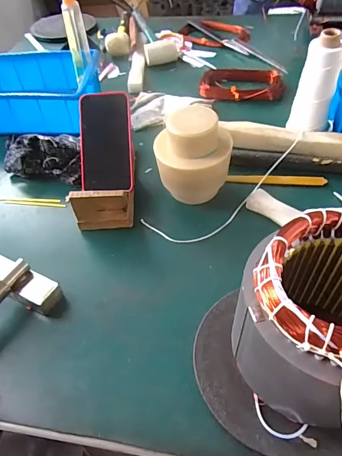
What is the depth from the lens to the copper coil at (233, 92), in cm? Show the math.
Edge pixels: (198, 85), (284, 85)
True size across the line of sight ≈ 18.4 cm
Size in pixels = 284 − 198 = 86 px
Focal length ≈ 360 px
Distance from the camera = focal length × true size ÷ size in pixels = 360 × 18.4 ÷ 86 = 77.0 cm
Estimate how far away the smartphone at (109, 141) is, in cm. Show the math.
Edge pixels: (104, 92), (108, 190)
True size across the line of sight ≈ 15.6 cm
Size in pixels = √((108 − 104)² + (190 − 92)²) = 98 px
Distance from the camera = focal length × true size ÷ size in pixels = 360 × 15.6 ÷ 98 = 57.3 cm
